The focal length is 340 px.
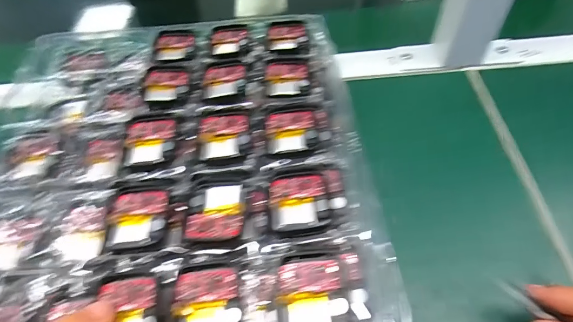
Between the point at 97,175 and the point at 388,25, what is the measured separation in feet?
2.314

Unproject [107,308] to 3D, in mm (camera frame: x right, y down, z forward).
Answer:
(-93, 76, 174)

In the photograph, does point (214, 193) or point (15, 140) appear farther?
point (15, 140)

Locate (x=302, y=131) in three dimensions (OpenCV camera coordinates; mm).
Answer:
(11, -21, 232)

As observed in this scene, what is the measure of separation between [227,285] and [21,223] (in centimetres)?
14.7

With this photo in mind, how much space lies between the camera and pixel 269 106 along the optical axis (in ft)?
0.810

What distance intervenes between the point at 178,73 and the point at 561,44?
2.044 ft

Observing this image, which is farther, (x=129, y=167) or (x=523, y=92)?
(x=523, y=92)

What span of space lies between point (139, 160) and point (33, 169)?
8.4 cm

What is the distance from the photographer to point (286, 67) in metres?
0.270

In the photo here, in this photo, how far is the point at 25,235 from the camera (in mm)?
214

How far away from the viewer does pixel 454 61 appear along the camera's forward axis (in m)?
0.337

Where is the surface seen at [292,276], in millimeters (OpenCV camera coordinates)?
(3, 61, 176)

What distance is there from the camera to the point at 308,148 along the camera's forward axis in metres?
0.223

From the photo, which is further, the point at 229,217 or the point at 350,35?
the point at 350,35

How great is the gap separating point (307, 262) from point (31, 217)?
0.181 meters

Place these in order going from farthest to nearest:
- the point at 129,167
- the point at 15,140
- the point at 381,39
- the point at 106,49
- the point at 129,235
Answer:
the point at 381,39 > the point at 106,49 > the point at 15,140 > the point at 129,167 > the point at 129,235

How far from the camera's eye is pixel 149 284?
0.592ft

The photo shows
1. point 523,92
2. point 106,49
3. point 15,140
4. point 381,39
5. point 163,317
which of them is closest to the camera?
point 163,317

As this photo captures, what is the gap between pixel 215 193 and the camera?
20.8 cm

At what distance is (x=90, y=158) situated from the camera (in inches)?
9.41

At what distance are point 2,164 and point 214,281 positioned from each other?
0.648ft

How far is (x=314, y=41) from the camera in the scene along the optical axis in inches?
11.42
